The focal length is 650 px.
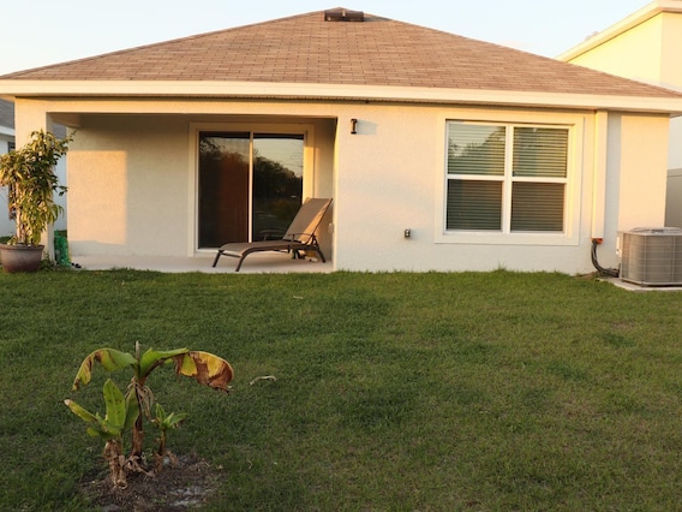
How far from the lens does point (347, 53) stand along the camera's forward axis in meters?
10.7

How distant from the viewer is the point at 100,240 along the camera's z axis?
449 inches

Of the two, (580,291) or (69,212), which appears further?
(69,212)

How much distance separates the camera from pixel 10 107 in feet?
61.2

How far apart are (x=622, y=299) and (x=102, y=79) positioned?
290 inches

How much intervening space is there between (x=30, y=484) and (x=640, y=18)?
15427 millimetres

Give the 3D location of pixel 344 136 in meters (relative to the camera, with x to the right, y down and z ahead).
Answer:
(0.04, -1.71, 9.37)

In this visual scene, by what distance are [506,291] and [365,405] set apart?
440 centimetres

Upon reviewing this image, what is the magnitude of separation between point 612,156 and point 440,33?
14.1 ft

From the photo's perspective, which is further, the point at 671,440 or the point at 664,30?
the point at 664,30

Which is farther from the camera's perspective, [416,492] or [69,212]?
[69,212]

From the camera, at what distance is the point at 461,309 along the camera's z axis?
703cm

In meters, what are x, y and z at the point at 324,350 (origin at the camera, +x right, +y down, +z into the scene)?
(-0.13, 0.77, 5.38)

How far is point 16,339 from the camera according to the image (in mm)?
5561

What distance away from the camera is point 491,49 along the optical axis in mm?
11451

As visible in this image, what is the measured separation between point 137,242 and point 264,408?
8.01 m

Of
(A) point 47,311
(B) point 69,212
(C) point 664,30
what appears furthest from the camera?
(C) point 664,30

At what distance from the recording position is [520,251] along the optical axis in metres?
9.73

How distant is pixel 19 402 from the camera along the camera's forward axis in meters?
4.14

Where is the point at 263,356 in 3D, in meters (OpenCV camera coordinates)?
(-0.62, 0.80, 5.23)

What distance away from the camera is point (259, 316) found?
21.7ft

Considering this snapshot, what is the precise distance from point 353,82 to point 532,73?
3.02 meters

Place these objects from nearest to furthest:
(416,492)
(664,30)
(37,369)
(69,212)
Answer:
(416,492)
(37,369)
(69,212)
(664,30)
